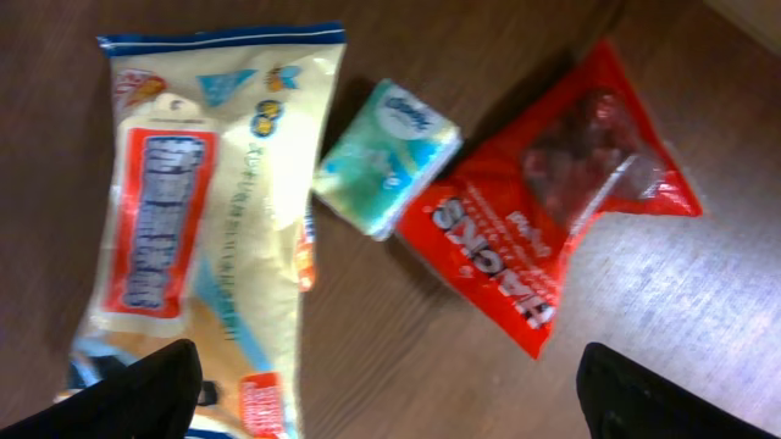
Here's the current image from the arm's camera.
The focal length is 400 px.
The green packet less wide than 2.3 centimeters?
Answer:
no
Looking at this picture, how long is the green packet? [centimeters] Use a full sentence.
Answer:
The longest side of the green packet is approximately 7.5 centimeters.
